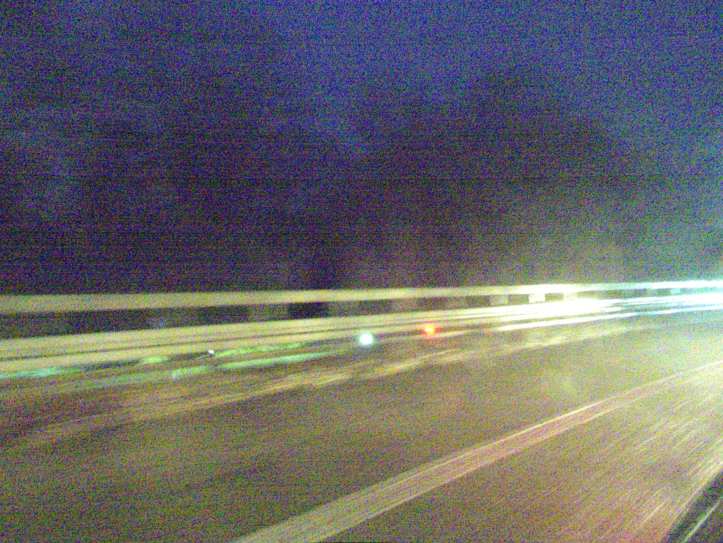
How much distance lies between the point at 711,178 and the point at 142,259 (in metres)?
46.4

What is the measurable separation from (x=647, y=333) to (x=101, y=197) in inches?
521

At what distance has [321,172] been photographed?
19.8 meters

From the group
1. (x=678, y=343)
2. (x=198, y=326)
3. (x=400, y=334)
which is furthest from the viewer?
(x=678, y=343)

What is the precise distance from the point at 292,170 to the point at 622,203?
42.3 meters

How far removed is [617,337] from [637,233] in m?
38.2

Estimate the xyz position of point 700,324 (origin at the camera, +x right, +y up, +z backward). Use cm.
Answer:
(885, -132, -1183)

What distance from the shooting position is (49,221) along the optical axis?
1509cm

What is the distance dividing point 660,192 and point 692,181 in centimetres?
346

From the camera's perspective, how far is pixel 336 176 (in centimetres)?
1796

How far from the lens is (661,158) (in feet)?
135

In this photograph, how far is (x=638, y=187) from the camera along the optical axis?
128 ft

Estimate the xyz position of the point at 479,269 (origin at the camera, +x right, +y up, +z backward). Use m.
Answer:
(14.62, 0.21, -55.85)

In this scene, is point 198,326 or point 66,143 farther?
point 66,143

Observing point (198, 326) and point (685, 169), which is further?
point (685, 169)

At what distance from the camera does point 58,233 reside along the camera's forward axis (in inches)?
540

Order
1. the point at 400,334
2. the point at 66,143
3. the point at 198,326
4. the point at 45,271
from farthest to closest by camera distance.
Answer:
the point at 45,271
the point at 66,143
the point at 400,334
the point at 198,326

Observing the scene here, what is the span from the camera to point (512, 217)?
17539 mm

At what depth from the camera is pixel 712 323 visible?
11962 mm

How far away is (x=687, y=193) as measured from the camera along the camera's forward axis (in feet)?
123

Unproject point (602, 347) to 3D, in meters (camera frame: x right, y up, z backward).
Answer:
(4.44, -1.34, -8.33)

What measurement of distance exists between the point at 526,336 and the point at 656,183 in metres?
38.0

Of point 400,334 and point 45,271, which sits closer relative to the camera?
point 400,334
